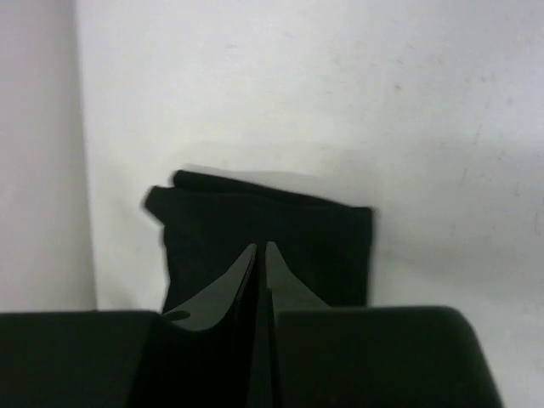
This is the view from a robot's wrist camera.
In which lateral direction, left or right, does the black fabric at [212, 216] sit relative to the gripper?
Left
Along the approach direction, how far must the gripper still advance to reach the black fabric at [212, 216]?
Approx. 0.080 m
